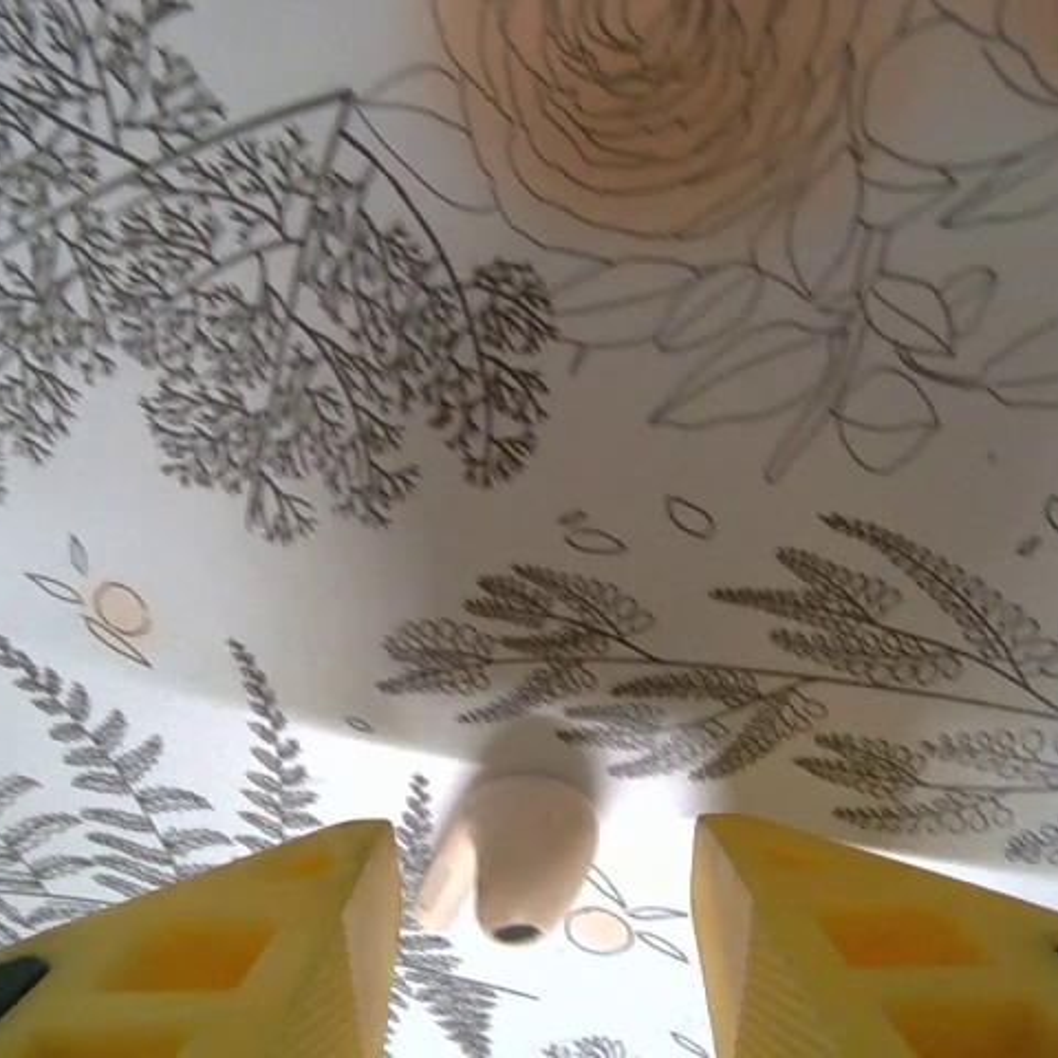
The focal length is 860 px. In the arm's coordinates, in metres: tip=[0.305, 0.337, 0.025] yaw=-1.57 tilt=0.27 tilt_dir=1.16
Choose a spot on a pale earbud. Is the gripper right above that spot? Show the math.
Pale earbud: pixel (512, 847)
Where the gripper would land: (562, 809)
Gap right in the image: about -0.006 m
Gap up in the image: about -0.004 m
Image right, in the arm's axes = (cos(yaw), sin(yaw)) = (cos(-1.57), sin(-1.57)) = (0.001, -1.000)
Image up, in the arm's axes = (-sin(yaw), cos(yaw)) = (1.000, 0.001)
Move = gap right * image right + gap up * image up = -0.006 * (0.001, -1.000) + (-0.004) * (1.000, 0.001) = (-0.004, 0.006) m
Goal = tip + move = (0.305, 0.337) + (-0.004, 0.006) = (0.301, 0.343) m
Distance to move = sqrt((-0.004)^2 + 0.006^2) = 0.007 m
Lined up (within 0.02 m)? 0.007 < 0.02, so yes
